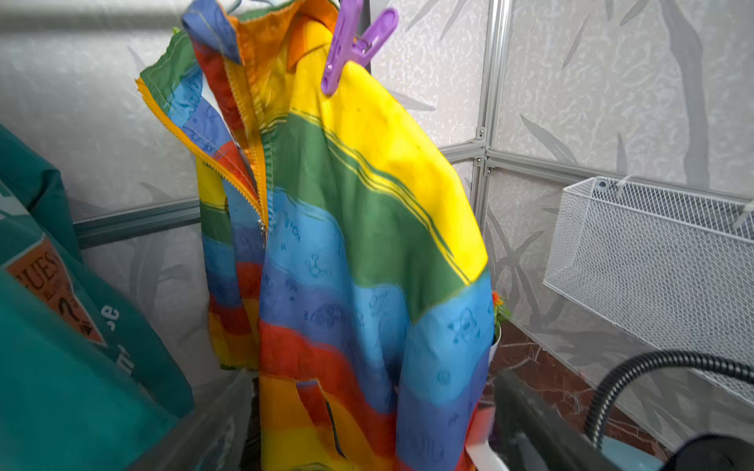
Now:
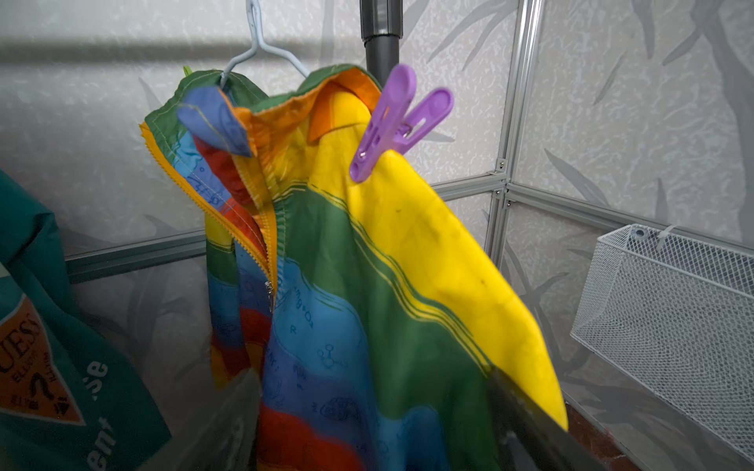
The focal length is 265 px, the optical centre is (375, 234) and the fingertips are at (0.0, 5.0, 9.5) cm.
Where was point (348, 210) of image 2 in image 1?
[322, 123]
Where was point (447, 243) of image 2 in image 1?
[393, 123]
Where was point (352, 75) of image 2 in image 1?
[319, 4]
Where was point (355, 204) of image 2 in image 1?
[327, 116]
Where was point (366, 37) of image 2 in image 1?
out of view
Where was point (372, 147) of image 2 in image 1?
[336, 58]
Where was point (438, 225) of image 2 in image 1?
[386, 111]
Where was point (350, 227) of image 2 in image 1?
[324, 137]
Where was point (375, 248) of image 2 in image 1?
[343, 146]
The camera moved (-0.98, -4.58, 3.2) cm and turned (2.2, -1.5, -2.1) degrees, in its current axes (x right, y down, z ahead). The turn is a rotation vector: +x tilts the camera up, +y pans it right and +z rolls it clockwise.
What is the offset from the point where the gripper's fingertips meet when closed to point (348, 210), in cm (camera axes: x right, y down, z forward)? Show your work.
Match in image 1: (322, 123)
Lens distortion: small, but non-square pixels can throw off triangulation
Depth by eye ~ 12.2 cm
Right of the camera = (x - centre x) * depth / focal length = (348 - 375) * 12.2 / 265 = -1.2 cm
Down from the camera = (y - centre y) * depth / focal length = (210 - 234) * 12.2 / 265 = -1.1 cm
Offset = (right, down, depth) - fingertips = (-1.2, -1.1, 12.2) - (0.0, 5.0, 9.5) = (-1.2, -6.1, 2.7) cm
Between the fingers? no
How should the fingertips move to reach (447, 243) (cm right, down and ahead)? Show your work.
Match in image 1: (393, 123)
Lens distortion: small, but non-square pixels can throw off triangulation
Depth by eye ~ 9.8 cm
Right of the camera = (x - centre x) * depth / focal length = (447 - 375) * 9.8 / 265 = 2.7 cm
Down from the camera = (y - centre y) * depth / focal length = (243 - 234) * 9.8 / 265 = 0.3 cm
Offset = (right, down, depth) - fingertips = (2.7, 0.3, 9.8) - (0.0, 5.0, 9.5) = (2.7, -4.7, 0.3) cm
Between the fingers? no
